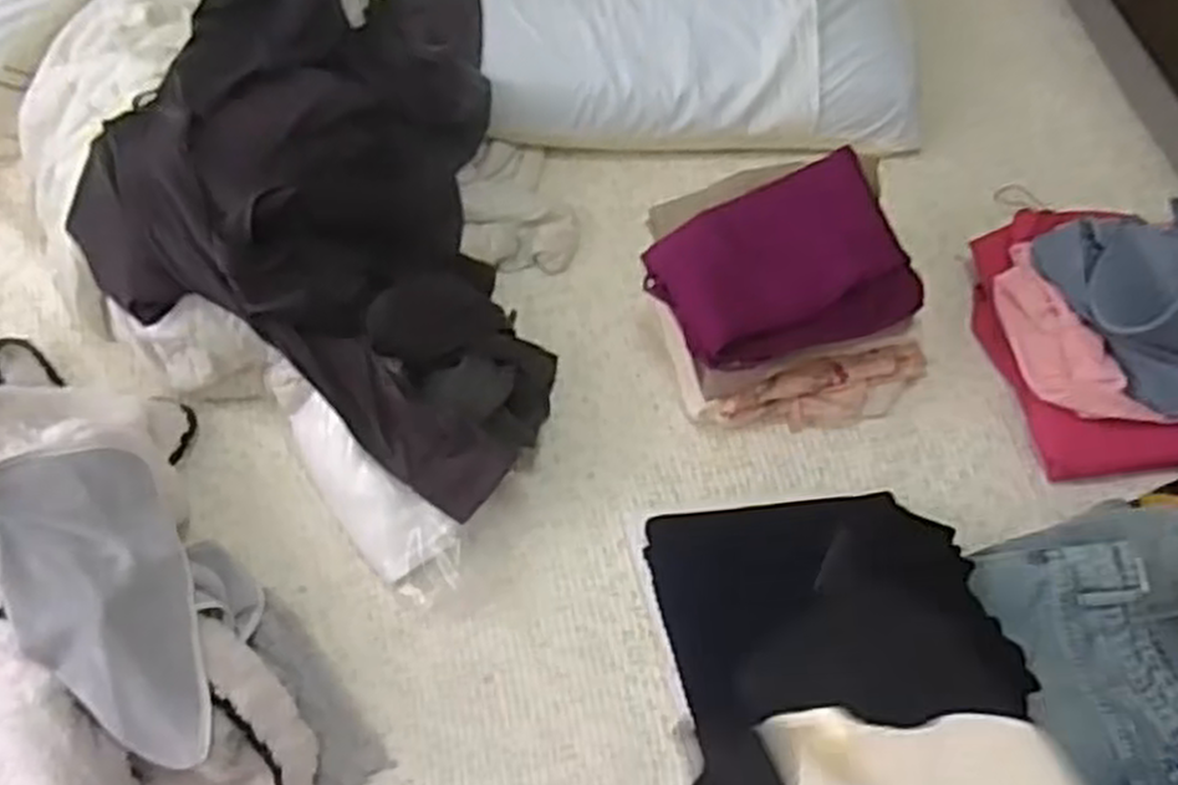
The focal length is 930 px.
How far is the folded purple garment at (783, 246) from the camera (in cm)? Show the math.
Edges: (650, 294), (877, 195)
Actual size ≈ 25.1 cm
Apparent size = sqrt((877 - 650)^2 + (294 - 195)^2) = 248 px
Distance = focal length * actual size / apparent size = 930 * 25.1 / 248 = 94.1 cm
